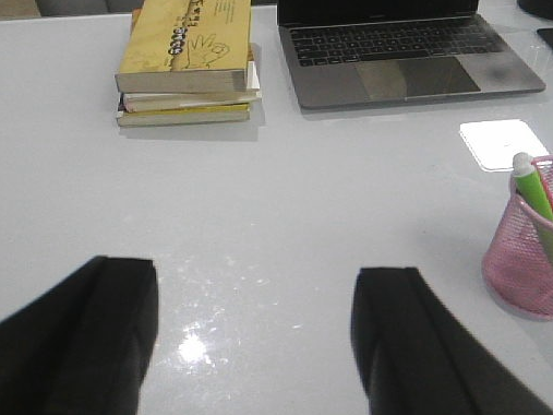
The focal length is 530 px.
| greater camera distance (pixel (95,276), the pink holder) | The pink holder |
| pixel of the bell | Not in this picture |
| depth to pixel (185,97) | 601mm |
